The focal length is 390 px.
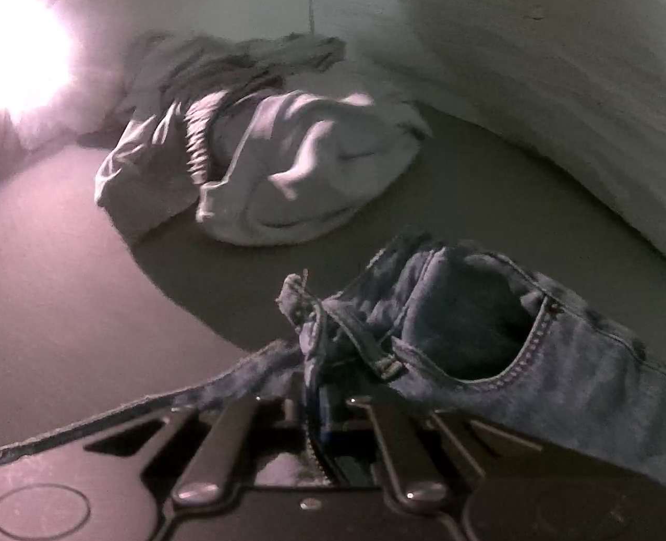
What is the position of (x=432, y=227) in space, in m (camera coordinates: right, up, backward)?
(0.069, 0.030, -0.261)

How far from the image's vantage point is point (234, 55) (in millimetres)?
309

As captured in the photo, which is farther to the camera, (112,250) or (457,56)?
(457,56)

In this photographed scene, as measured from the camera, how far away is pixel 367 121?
0.891 ft

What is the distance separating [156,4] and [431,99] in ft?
1.24

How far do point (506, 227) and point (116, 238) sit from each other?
0.917 ft

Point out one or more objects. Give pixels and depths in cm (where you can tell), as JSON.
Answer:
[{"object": "dark blue denim jeans", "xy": [490, 340], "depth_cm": 17.2}, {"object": "bright white glare", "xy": [8, 53]}]

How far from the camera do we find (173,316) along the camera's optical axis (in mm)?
192

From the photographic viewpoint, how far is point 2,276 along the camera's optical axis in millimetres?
199

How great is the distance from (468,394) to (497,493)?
106mm

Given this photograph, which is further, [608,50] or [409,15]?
[409,15]

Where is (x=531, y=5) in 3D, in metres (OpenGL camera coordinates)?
(0.212, 0.280, -0.298)

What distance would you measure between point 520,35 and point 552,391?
374 mm

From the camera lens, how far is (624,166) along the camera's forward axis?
30.5 centimetres

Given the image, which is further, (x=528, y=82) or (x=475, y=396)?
(x=528, y=82)

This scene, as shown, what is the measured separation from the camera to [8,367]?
0.507ft

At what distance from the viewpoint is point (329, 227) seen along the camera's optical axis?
0.826 feet

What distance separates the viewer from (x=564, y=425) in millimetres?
143
